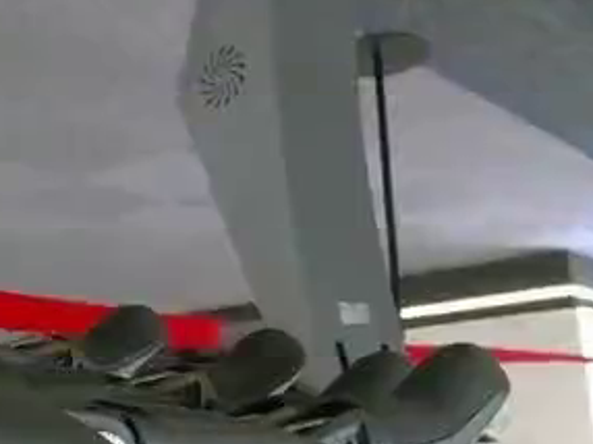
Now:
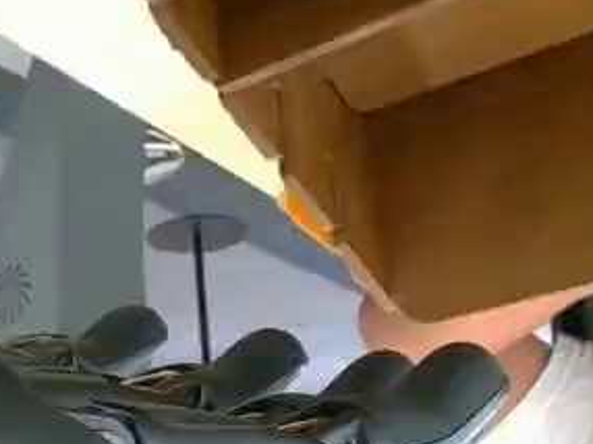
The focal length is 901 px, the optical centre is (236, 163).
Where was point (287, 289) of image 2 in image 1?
[464, 121]
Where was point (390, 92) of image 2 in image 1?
out of view
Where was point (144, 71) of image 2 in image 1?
out of view
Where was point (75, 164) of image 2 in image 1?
out of view
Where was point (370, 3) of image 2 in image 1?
out of view
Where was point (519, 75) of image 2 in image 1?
out of view
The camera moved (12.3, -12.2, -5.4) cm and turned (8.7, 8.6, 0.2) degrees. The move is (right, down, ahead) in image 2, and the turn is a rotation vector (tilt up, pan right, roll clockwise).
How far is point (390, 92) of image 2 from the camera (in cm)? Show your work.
Same point in image 1: out of view, so can't triangulate
Depth by eye: about 24.2 cm
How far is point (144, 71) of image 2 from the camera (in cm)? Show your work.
Same point in image 1: out of view, so can't triangulate
Depth by eye: about 36.3 cm
